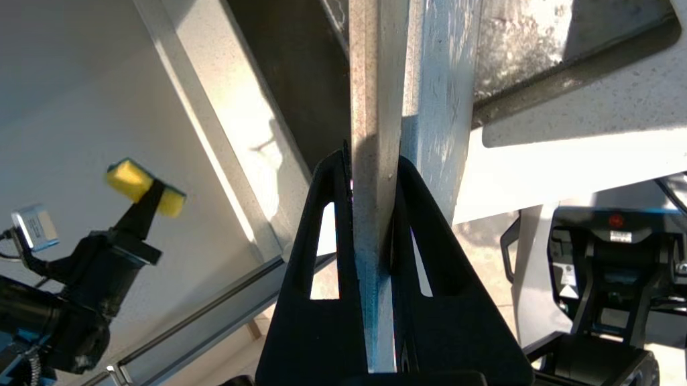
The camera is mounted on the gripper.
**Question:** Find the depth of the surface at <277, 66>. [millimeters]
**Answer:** About 717 mm.

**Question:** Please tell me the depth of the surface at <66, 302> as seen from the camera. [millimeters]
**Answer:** About 415 mm.

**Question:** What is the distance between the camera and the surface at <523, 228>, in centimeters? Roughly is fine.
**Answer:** About 119 cm.

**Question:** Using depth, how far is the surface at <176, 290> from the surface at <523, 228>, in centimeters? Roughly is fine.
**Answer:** About 90 cm.

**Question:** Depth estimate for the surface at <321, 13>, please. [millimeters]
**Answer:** About 805 mm.

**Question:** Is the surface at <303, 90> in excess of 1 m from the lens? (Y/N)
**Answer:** N.

